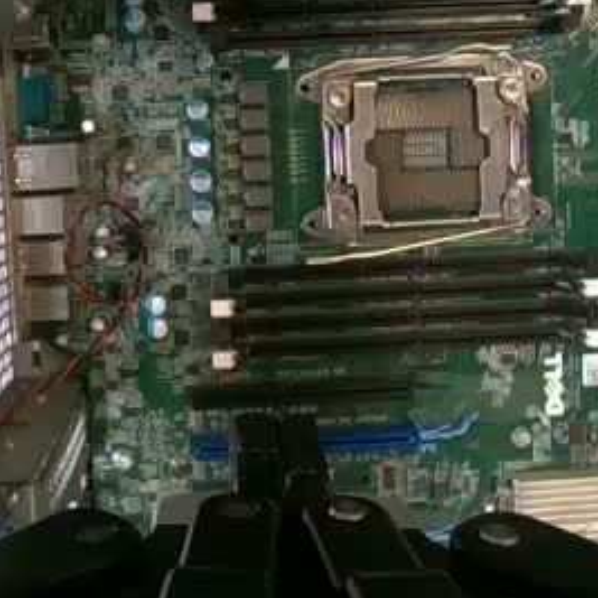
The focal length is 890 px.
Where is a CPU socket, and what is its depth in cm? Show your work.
Location: (426, 131)
Endpoints: (325, 149), (527, 142)
Apparent size = √((527 − 325)² + (149 − 142)²) = 202 px
Actual size ≈ 8.1 cm
Distance from the camera = focal length × actual size / apparent size = 890 × 8.1 / 202 = 35.7 cm
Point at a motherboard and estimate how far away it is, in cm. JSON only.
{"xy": [357, 175], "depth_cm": 35.0}
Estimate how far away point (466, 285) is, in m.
0.355
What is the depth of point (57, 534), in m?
0.102
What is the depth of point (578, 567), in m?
0.095
